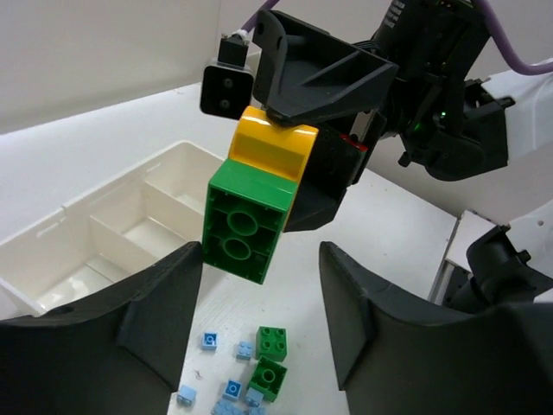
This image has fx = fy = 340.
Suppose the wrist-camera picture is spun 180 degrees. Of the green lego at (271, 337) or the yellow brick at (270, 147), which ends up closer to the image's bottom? the yellow brick
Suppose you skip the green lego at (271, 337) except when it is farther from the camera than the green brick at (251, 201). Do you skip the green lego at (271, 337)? no
